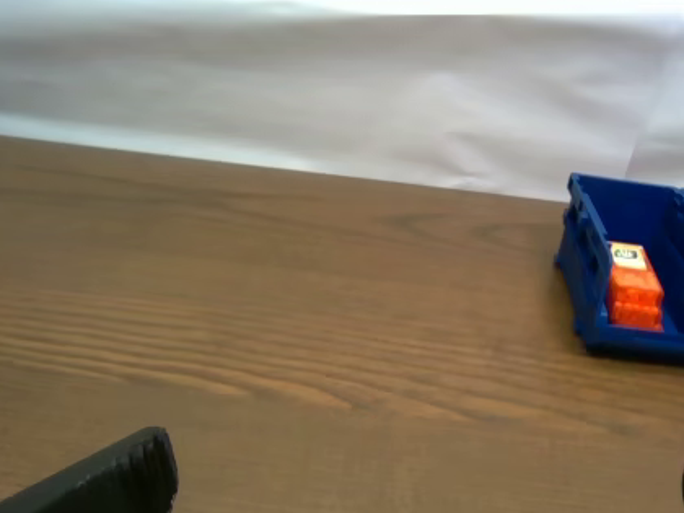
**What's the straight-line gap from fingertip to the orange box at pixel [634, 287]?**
339 mm

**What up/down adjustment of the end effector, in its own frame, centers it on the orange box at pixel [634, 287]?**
down 113 mm

